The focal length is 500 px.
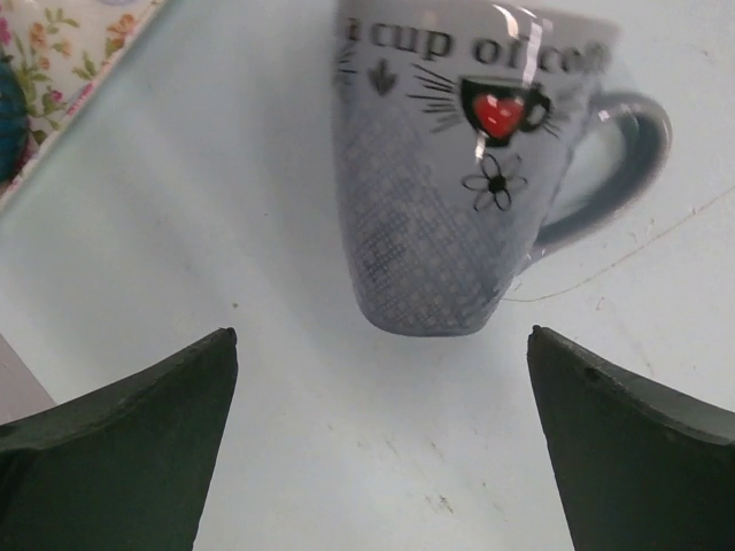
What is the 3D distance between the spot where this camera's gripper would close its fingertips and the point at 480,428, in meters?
0.080

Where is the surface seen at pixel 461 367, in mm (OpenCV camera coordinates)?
(37, 37, 195)

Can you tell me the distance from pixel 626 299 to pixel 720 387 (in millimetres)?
46

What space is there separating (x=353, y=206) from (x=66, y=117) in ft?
0.476

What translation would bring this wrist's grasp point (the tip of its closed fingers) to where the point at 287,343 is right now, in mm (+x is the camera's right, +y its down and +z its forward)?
(-39, 11, 68)

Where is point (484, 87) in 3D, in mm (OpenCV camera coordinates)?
(23, -38, 98)

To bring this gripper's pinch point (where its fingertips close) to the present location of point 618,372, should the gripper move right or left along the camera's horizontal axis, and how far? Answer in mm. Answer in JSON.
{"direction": "right", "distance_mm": 49}

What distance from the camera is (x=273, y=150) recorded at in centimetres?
19.1

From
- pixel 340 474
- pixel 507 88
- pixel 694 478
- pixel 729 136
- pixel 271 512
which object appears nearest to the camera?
pixel 694 478

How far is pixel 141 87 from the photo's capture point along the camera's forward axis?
200mm

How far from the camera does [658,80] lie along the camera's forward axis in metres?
0.144

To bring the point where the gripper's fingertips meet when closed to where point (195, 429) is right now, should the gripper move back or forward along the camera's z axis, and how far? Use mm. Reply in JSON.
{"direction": "back", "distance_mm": 32}

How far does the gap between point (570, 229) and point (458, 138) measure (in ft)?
0.263

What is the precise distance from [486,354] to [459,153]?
10.5 centimetres

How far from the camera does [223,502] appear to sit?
26.3 cm

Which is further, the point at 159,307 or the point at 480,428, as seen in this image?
the point at 159,307

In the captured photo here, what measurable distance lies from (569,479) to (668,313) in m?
0.082

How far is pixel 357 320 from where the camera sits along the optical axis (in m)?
0.203

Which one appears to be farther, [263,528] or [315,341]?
[263,528]

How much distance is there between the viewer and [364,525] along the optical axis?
0.238m

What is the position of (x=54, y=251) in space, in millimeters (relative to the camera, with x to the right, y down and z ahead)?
(-151, -11, 244)

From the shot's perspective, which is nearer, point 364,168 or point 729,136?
point 364,168

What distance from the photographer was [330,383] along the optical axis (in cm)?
21.7

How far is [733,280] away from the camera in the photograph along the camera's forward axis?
6.07 inches

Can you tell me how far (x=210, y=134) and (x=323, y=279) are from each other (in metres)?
0.072

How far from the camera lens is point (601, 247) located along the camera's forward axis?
164 mm

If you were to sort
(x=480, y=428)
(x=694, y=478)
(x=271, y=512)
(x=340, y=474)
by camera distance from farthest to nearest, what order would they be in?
(x=271, y=512), (x=340, y=474), (x=480, y=428), (x=694, y=478)
